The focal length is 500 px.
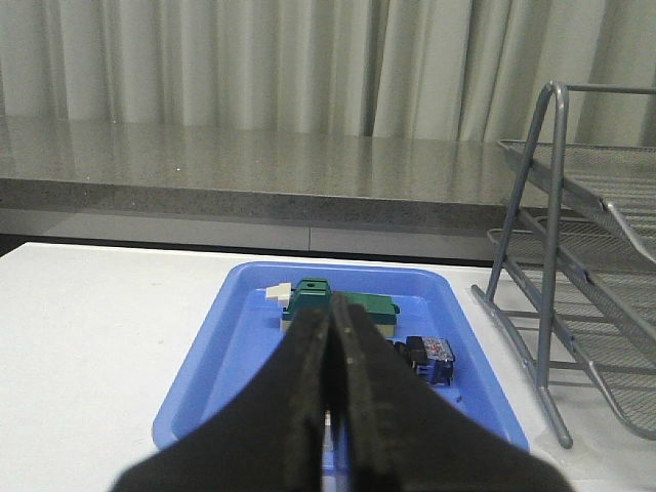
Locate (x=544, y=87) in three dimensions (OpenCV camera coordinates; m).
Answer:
(0.193, -0.121, 0.452)

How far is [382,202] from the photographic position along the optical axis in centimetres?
71.6

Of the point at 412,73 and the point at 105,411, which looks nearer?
the point at 105,411

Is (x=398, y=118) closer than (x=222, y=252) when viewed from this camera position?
No

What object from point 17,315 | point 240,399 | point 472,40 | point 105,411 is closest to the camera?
point 240,399

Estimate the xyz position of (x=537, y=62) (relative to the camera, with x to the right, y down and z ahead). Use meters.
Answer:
(0.531, -0.411, 1.290)

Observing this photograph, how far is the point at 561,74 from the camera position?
1280mm

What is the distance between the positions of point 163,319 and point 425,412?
523 mm

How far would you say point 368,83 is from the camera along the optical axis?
4.249ft

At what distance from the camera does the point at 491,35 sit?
1237mm

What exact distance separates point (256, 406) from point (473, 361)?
40.6cm

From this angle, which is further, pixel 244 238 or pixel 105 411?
pixel 244 238

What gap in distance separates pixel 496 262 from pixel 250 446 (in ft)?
1.807

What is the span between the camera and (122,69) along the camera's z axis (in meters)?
1.262

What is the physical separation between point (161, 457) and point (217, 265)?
0.649m

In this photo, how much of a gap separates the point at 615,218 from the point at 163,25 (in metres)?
1.206

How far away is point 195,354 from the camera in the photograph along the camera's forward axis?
0.437m

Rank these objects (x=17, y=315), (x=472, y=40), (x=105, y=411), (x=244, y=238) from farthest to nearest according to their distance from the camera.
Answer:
(x=472, y=40), (x=244, y=238), (x=17, y=315), (x=105, y=411)

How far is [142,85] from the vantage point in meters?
1.288

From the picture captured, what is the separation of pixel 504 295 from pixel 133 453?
1.495 ft

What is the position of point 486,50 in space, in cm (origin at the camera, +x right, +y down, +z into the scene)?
(38.9, -42.6, 124.9)

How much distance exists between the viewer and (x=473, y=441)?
6.6cm

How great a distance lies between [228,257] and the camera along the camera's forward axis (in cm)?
72.7
